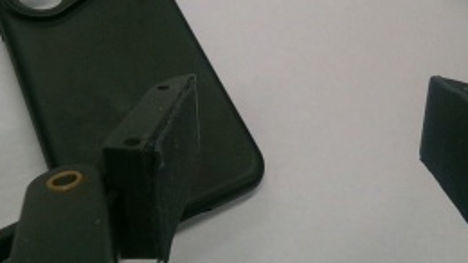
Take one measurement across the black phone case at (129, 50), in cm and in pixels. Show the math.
Real size ≈ 7.9 cm
Edge pixels: (29, 107), (185, 19)
Apparent size = √((185 - 29)² + (107 - 19)²) = 179 px
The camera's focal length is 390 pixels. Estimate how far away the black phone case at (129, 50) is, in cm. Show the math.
Depth = focal length · real size / apparent size = 390 · 7.9 / 179 = 17.2 cm
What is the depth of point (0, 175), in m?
0.140
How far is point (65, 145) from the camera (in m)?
0.144
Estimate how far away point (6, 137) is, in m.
0.147
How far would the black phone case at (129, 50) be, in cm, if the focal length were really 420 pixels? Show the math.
Depth = focal length · real size / apparent size = 420 · 7.9 / 179 = 18.5 cm
